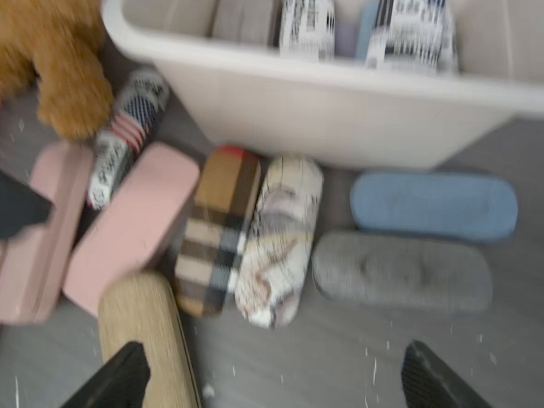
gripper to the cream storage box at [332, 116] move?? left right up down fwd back 4 centimeters right / 2 centimeters up / 19 centimeters forward
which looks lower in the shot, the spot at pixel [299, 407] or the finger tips the spot at pixel [299, 407]
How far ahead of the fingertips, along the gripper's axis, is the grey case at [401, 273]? 15 centimeters
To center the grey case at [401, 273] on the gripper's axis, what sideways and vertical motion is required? 10 centimeters right / 10 centimeters down
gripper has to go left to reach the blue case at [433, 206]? no
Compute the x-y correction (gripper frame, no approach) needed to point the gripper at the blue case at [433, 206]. 14 centimeters right / 6 centimeters down
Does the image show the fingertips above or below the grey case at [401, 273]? below
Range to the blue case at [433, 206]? 29 centimeters
